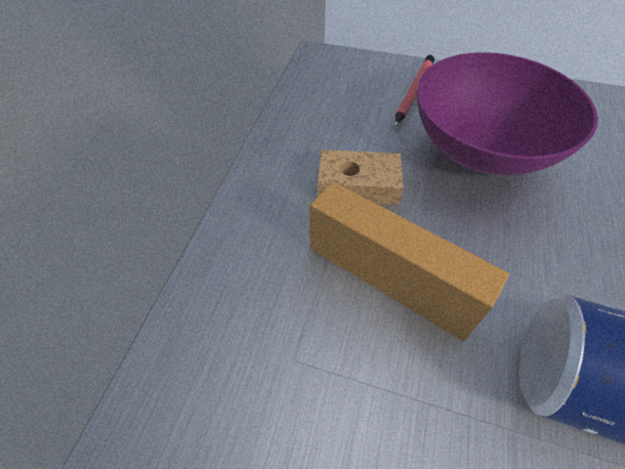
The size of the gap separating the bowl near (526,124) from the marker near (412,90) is 25 millimetres.
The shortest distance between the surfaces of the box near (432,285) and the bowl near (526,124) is 100 millimetres.
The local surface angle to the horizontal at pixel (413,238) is 0°.
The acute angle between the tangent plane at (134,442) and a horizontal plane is 0°.
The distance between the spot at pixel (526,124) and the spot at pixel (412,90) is 124 millimetres.
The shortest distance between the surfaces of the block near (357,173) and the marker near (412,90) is 60 millimetres.
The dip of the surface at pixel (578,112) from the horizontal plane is 72°.
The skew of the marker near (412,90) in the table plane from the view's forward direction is 25°.
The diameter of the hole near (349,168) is 18 millimetres.
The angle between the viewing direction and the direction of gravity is 36°.
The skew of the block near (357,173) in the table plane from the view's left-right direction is 4°.
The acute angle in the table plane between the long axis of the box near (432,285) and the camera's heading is 54°.
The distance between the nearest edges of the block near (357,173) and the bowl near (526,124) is 31 millimetres.
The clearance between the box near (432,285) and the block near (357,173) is 29 millimetres.
